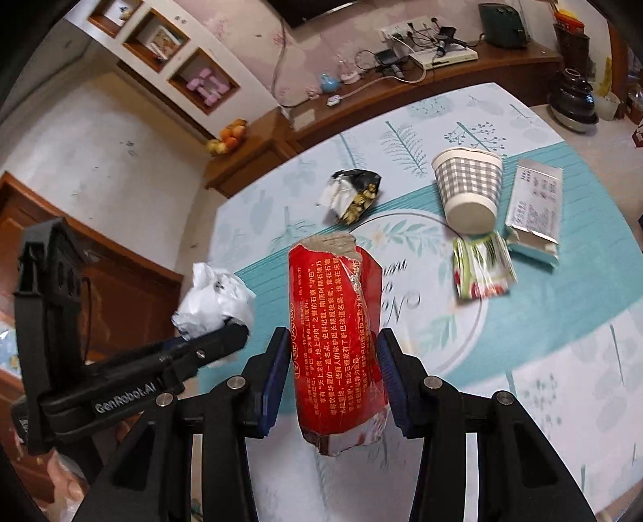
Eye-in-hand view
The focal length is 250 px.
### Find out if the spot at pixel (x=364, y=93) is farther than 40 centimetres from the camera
yes

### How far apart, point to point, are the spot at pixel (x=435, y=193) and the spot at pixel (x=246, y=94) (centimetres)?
about 143.3 centimetres

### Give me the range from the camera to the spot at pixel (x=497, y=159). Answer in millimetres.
about 194 millimetres

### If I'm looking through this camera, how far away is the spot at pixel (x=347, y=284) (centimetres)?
about 9.8 centimetres

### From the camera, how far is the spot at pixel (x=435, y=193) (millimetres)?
about 263 millimetres

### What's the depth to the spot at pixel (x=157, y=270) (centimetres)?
about 181.9 centimetres

